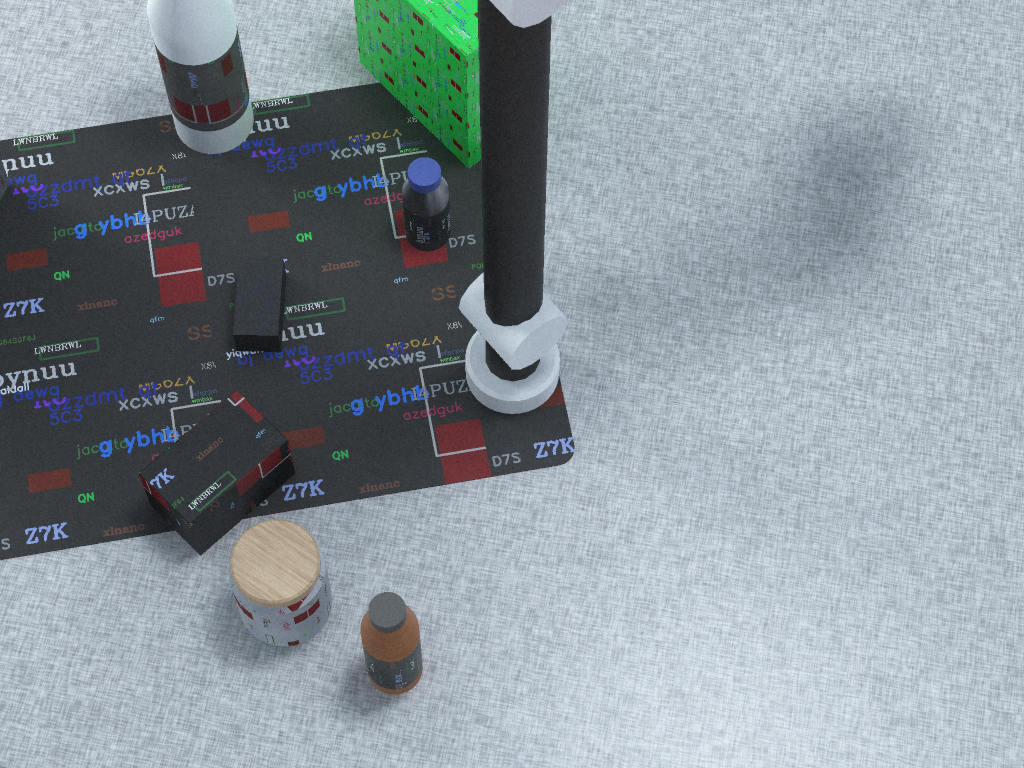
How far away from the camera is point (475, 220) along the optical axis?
2023 mm

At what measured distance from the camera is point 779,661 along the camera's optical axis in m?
1.84

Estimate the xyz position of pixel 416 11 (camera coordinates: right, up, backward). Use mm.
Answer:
(-85, 331, -1902)

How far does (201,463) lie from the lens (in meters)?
1.83

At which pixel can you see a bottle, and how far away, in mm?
(391, 644), 1720 mm

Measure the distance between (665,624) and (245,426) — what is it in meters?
0.40

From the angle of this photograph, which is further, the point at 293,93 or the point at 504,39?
the point at 293,93

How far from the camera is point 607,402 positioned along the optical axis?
1943mm

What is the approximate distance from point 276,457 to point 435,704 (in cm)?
25.3

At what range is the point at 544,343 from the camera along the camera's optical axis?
1.85 meters

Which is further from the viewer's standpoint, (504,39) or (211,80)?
(211,80)

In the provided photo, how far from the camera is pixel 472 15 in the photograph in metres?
1.90

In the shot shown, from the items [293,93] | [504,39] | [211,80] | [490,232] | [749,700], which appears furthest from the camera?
[293,93]

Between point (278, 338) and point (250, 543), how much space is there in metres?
0.24

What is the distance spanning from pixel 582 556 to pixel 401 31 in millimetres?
509

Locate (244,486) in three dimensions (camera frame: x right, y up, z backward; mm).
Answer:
(-230, -88, -1840)

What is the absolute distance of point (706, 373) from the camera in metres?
1.96

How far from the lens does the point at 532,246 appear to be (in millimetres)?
1699
